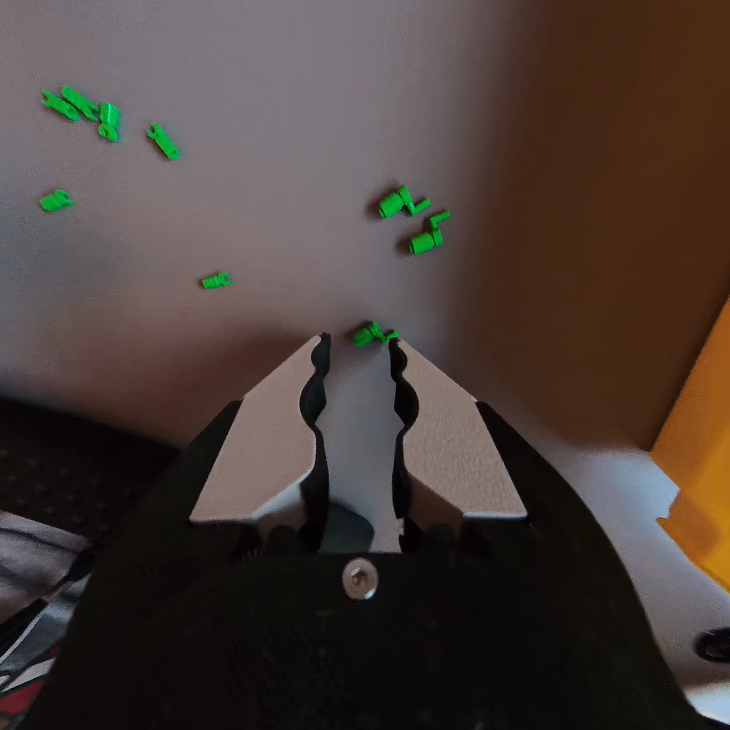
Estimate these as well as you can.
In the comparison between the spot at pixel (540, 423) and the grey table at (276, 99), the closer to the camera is the grey table at (276, 99).
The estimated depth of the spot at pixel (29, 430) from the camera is 19.7cm.
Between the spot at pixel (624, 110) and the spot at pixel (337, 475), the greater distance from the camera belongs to the spot at pixel (337, 475).
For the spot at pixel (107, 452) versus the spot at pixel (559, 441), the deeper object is the spot at pixel (107, 452).
